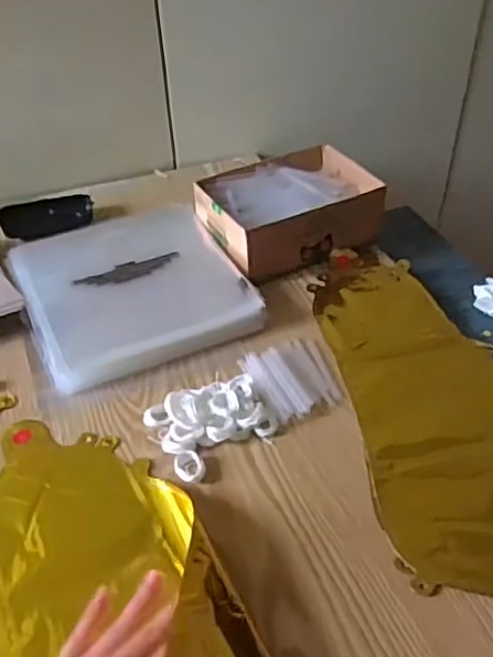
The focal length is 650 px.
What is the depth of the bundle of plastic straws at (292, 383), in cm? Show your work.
Edges: (255, 387), (324, 356)
Actual size ≈ 7.0 cm
Apparent size = √((324 - 255)² + (387 - 356)²) = 76 px
Depth = focal length × actual size / apparent size = 650 × 7.0 / 76 = 59.9 cm
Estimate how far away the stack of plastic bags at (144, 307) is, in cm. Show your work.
Edges: (42, 364), (258, 291)
Actual size ≈ 24.1 cm
Apparent size = √((258 - 42)² + (364 - 291)²) = 228 px
Depth = focal length × actual size / apparent size = 650 × 24.1 / 228 = 68.7 cm
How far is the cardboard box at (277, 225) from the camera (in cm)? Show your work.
Edges: (214, 237), (380, 179)
Actual size ≈ 20.1 cm
Apparent size = √((380 - 214)² + (237 - 179)²) = 176 px
Depth = focal length × actual size / apparent size = 650 × 20.1 / 176 = 74.2 cm
